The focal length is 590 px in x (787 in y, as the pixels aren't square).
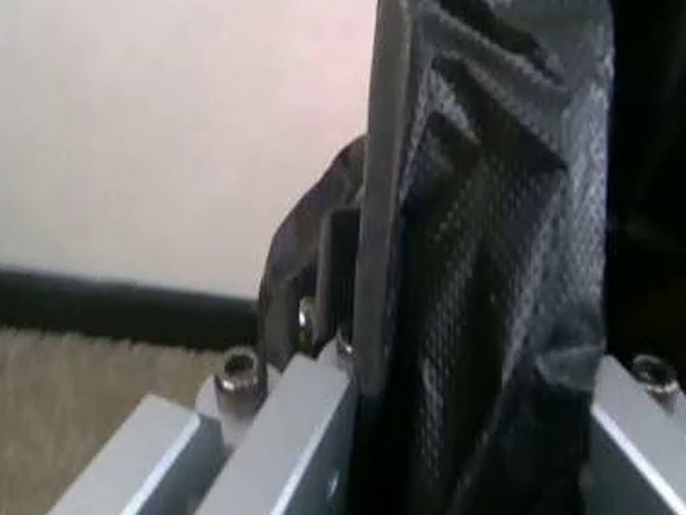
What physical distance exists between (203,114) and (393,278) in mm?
379

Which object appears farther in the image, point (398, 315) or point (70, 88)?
point (70, 88)

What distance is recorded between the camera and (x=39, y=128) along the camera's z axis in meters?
0.422

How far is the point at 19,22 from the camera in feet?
1.243

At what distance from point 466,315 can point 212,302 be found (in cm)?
47.9

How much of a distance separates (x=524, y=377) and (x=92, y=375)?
1.634 feet

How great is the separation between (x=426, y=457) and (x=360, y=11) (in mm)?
366

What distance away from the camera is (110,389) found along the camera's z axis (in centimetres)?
51.3

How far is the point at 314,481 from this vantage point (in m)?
0.077

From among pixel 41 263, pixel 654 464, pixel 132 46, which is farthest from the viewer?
pixel 41 263

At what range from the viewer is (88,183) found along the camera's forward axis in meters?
0.454

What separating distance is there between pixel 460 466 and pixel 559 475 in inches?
0.54

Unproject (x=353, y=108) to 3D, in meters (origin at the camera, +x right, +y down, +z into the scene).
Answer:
(0.008, -0.088, 0.459)

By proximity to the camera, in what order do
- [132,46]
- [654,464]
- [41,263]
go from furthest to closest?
[41,263], [132,46], [654,464]

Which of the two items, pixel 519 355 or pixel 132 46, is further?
pixel 132 46

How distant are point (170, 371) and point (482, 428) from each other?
49.9 centimetres

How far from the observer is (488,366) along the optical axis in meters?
0.081

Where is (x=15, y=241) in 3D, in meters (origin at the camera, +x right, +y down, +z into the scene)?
(-0.260, -0.010, 0.471)

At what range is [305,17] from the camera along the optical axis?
0.412 meters

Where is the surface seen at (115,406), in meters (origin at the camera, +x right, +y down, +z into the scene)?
(-0.191, 0.093, 0.508)

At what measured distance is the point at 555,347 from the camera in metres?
0.080

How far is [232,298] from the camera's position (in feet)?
1.785
